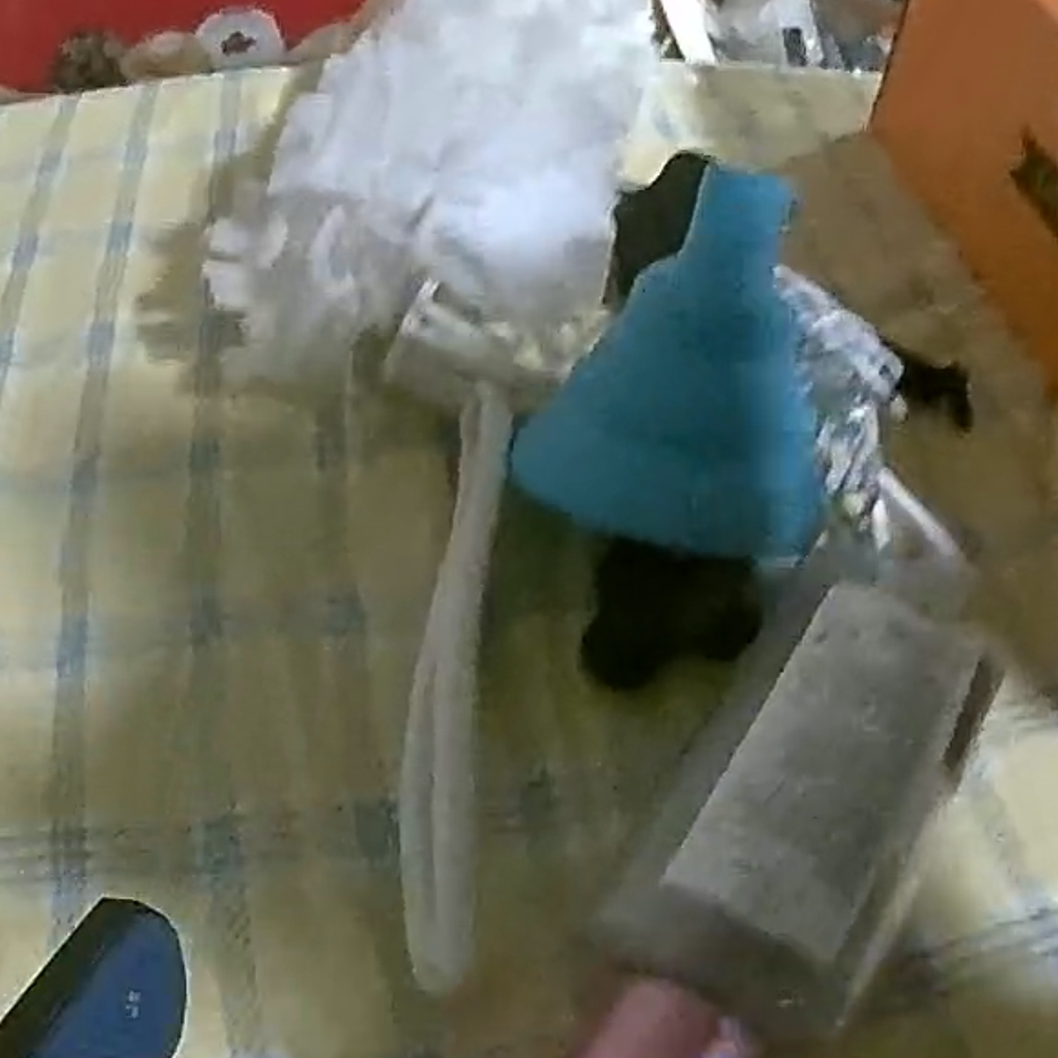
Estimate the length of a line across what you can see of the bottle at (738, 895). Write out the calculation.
Physical size ≈ 4.2 cm
Edge pixels: (638, 839), (873, 972)
Apparent size = √((873 - 638)² + (972 - 839)²) = 270 px
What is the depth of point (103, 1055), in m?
0.087
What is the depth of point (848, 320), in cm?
24.7
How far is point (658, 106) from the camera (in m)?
0.369
